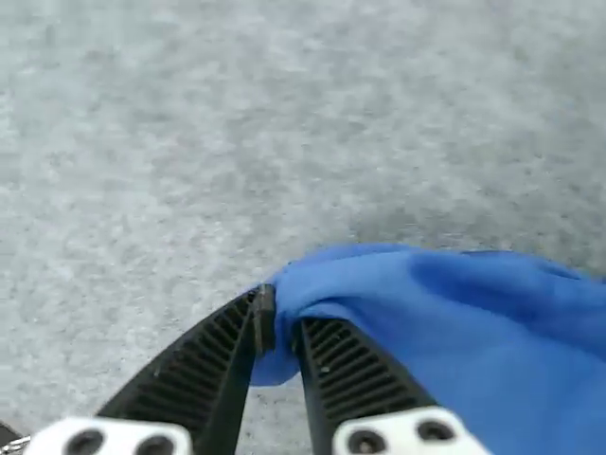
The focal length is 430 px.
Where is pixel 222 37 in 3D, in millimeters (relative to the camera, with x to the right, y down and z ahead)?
(-26, -68, 158)

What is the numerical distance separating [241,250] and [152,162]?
0.163 ft

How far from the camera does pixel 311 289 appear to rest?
0.402 ft

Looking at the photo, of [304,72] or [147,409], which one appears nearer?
[147,409]

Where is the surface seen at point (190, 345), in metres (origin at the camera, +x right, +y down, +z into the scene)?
(-0.024, 0.028, 0.101)

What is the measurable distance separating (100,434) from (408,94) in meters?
0.139

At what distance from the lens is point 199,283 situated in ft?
0.597

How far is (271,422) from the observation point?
19.6cm

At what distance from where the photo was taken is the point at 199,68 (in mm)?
161

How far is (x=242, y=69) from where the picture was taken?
16.0 cm

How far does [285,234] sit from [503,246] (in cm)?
8.4

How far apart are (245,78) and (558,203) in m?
0.125

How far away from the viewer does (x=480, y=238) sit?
0.167m

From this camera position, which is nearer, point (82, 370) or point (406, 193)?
point (406, 193)

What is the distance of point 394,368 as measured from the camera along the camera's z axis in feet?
0.307

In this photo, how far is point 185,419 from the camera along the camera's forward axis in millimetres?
81

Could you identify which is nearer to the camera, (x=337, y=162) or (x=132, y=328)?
(x=337, y=162)
